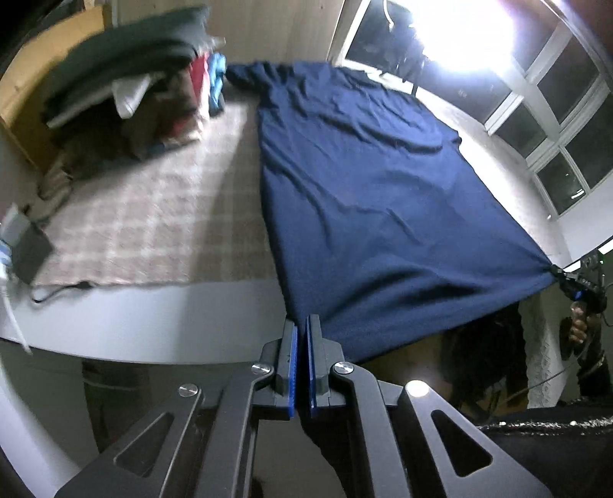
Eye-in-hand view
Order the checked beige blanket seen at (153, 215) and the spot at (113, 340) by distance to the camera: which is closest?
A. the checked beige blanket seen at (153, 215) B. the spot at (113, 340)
B. the spot at (113, 340)

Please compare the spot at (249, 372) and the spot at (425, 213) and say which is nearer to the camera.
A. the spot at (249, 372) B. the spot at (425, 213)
A. the spot at (249, 372)

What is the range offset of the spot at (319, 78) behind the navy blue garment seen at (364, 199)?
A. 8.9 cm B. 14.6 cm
B. 14.6 cm

